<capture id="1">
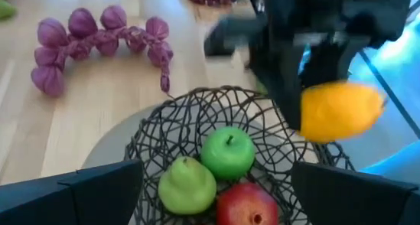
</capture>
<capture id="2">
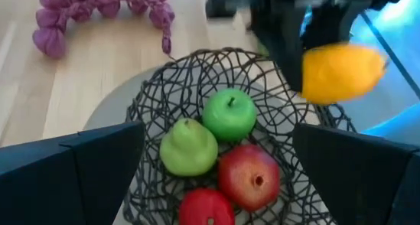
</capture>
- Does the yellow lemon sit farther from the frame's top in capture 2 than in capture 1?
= no
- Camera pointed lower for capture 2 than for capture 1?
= yes
